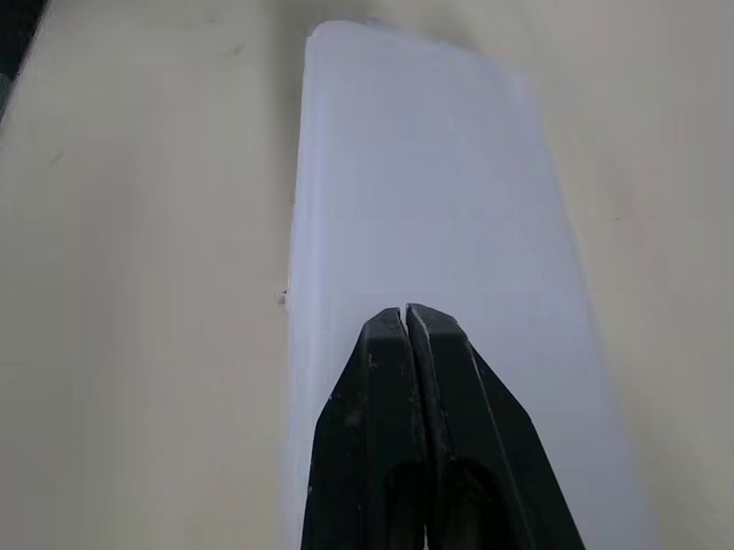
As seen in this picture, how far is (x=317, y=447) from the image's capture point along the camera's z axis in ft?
0.20

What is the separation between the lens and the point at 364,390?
66mm

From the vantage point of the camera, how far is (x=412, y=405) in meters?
0.07

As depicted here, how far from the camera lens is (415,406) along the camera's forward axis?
0.213 ft

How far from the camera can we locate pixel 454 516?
2.33 inches

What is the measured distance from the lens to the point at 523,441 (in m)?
0.06

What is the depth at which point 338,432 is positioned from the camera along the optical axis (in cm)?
6.1
